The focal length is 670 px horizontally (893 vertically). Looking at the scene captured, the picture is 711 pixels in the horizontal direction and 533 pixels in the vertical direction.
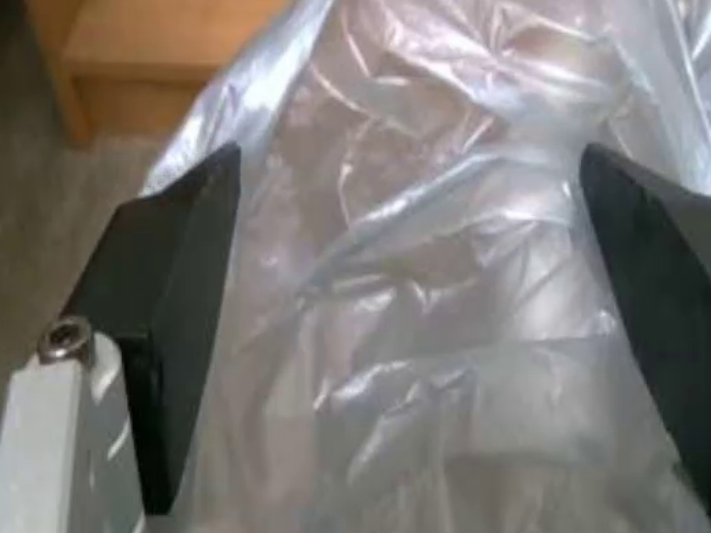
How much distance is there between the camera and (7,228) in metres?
0.45

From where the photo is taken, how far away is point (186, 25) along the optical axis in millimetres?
455

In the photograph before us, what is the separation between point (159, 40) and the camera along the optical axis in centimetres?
44.8

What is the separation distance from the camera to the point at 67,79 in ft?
1.47

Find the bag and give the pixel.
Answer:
(514, 93)

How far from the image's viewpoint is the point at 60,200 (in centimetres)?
46.3

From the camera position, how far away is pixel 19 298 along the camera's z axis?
43.1cm
